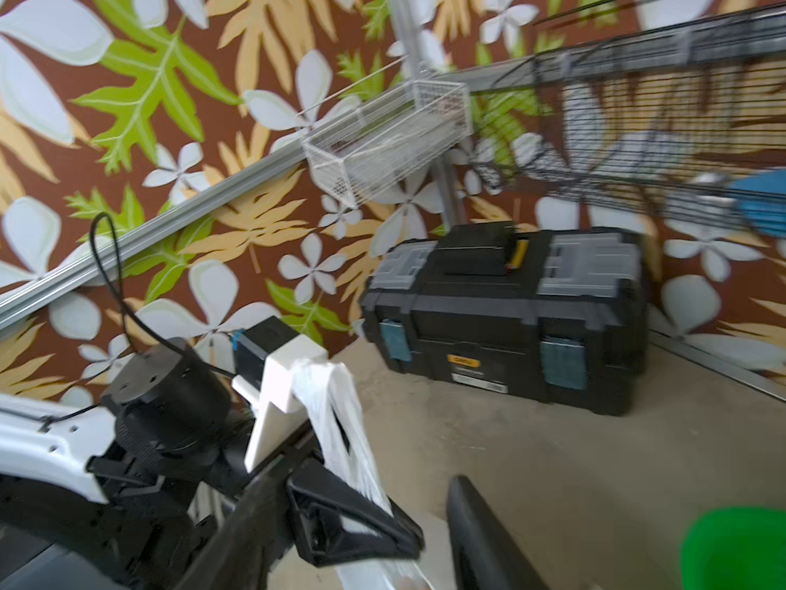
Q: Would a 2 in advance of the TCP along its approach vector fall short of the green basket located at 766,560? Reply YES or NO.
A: YES
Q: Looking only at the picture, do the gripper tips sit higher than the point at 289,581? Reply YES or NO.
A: YES
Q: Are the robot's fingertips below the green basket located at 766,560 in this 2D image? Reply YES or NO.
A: NO
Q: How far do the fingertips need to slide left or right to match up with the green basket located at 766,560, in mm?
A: 344 mm right
